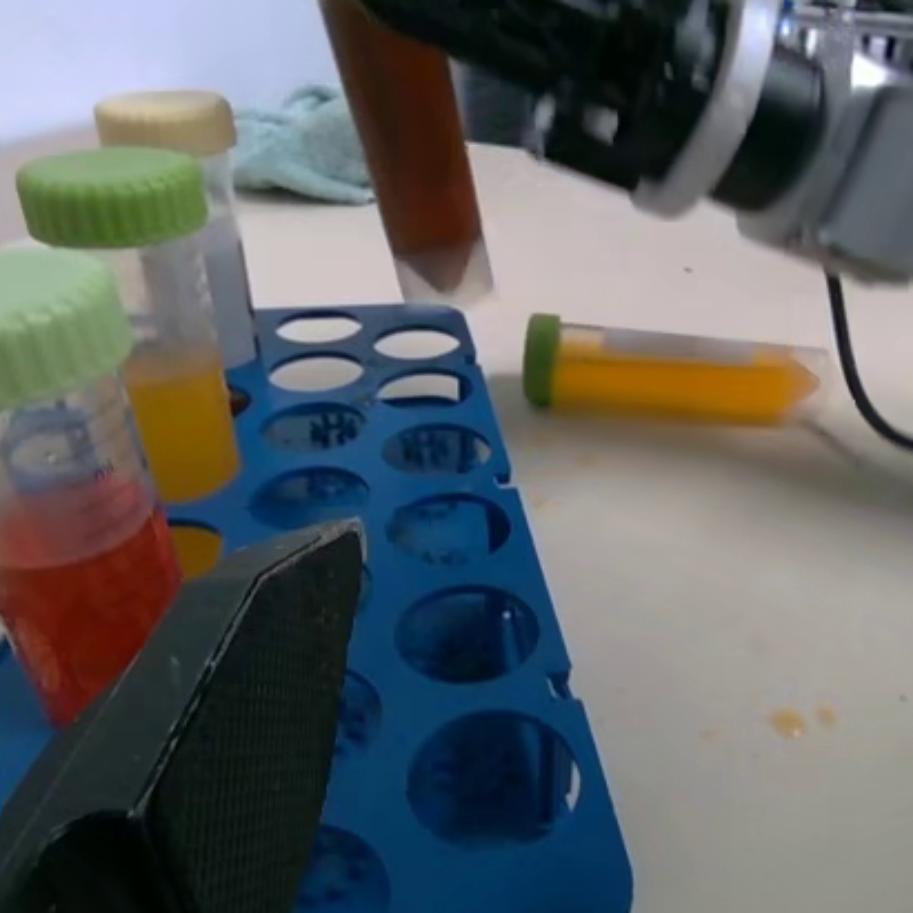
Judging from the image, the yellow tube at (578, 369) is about 11 centimeters long.
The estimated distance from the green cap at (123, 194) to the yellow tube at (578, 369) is 19 centimeters.
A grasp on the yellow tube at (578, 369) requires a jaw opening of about 3 centimeters.
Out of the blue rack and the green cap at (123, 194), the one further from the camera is the green cap.
